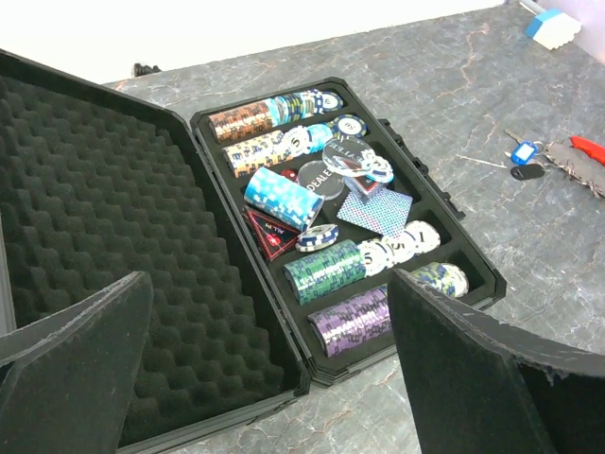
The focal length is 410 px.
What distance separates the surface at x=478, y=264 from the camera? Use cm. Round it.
41 cm

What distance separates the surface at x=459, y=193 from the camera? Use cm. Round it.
53 cm

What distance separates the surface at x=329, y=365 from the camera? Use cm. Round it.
34 cm

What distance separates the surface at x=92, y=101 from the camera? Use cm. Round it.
39 cm

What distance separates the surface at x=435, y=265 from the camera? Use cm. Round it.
39 cm

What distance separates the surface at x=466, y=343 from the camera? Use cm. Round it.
9 cm

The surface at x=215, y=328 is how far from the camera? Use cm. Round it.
32 cm

